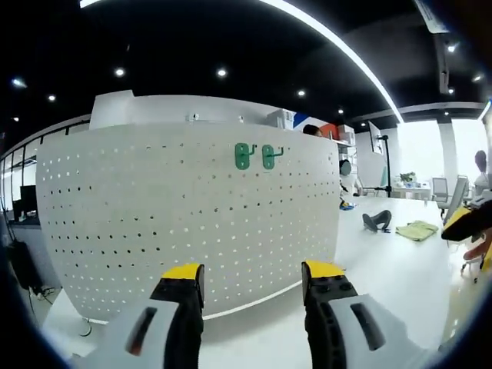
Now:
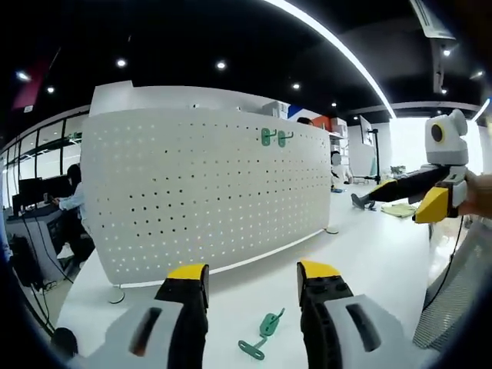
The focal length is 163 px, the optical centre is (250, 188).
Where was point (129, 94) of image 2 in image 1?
[129, 104]
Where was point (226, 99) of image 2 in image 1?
[228, 108]
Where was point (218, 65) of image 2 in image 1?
[219, 73]
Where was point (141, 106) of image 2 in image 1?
[141, 116]
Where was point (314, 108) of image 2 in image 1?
[320, 116]
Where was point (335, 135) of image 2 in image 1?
[343, 143]
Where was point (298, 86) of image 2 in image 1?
[302, 93]
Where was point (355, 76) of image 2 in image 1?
[361, 79]
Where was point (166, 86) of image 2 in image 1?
[166, 95]
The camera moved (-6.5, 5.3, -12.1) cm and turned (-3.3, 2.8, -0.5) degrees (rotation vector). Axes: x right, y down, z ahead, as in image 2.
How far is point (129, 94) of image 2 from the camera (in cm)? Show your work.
Match in image 1: (129, 104)
Lens distortion: too large to triangulate
Depth by eye ≈ 178.0 cm
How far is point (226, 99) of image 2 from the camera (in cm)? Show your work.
Match in image 1: (228, 108)
Lens distortion: too large to triangulate
Depth by eye ≈ 276.9 cm
